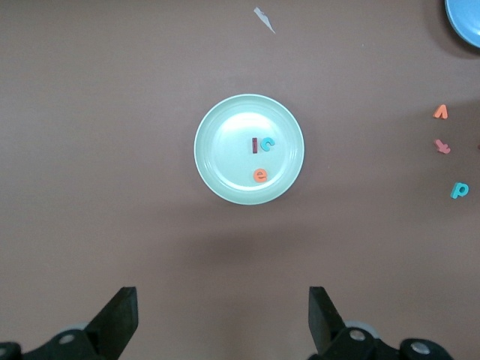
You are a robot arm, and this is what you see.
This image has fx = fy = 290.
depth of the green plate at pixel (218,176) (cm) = 53.9
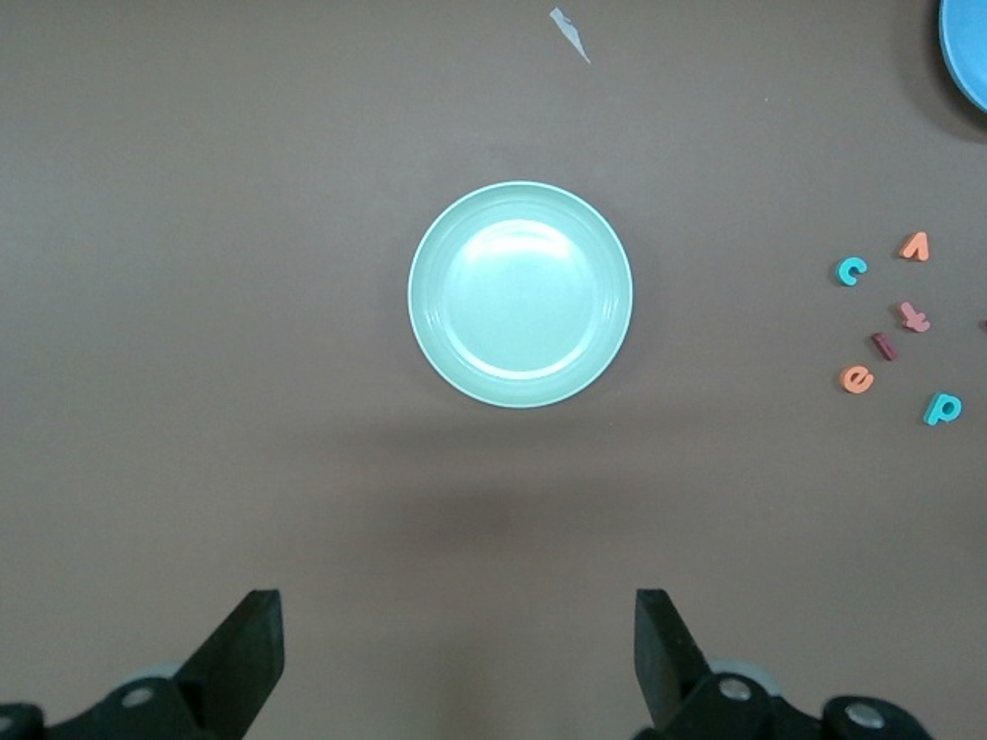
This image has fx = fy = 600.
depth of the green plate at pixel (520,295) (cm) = 54.3
